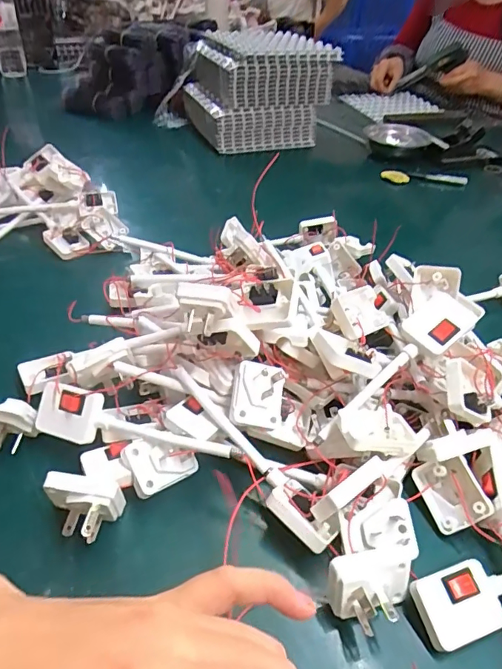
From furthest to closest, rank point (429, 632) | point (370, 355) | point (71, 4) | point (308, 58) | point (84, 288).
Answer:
point (71, 4) > point (308, 58) > point (84, 288) > point (370, 355) > point (429, 632)

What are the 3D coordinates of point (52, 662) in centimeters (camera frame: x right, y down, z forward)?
(-6.0, 9.9, 14.6)

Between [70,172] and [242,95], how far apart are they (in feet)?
1.267

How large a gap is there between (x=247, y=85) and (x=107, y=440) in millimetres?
734

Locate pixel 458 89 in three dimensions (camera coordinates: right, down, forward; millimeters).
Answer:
(560, -659, 1299)

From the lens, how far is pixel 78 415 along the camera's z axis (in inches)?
13.96

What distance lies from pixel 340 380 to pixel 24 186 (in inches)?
20.90

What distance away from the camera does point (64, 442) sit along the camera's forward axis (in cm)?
35.6

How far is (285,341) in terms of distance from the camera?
15.15 inches

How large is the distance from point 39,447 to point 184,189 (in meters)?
0.927

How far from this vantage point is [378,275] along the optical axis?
52.2cm

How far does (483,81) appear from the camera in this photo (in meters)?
1.247

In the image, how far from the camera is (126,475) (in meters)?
0.336

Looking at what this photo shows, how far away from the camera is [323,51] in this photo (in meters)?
0.880

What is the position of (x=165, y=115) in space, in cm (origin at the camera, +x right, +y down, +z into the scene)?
(-19.4, -49.7, 109.5)

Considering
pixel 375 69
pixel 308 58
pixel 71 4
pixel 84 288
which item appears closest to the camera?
pixel 84 288

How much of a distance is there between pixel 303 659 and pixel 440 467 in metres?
0.156

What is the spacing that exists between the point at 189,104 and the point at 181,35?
19.3 cm

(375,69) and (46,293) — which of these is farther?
(375,69)

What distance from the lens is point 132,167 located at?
114.1cm

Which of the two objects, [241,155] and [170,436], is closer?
[170,436]

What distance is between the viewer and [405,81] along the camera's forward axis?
128.5 centimetres

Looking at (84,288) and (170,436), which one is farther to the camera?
(84,288)
